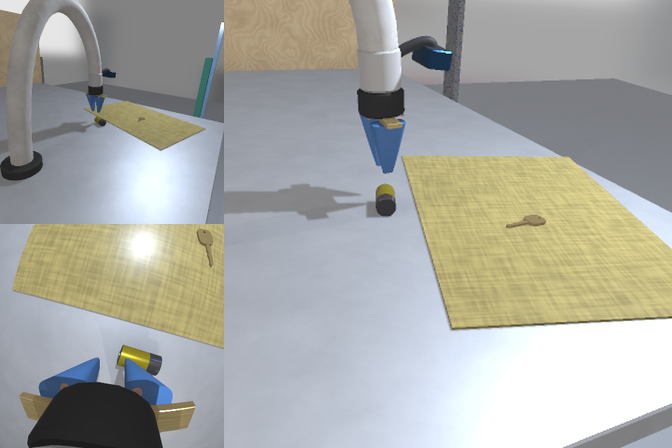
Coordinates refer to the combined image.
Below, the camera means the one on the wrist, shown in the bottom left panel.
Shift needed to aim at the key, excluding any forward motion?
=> 0.130 meters right; 0.152 meters up.
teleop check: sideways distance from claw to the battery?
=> 0.031 meters right.
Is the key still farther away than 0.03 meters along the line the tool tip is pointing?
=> Yes.
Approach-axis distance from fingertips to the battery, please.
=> 0.020 meters.
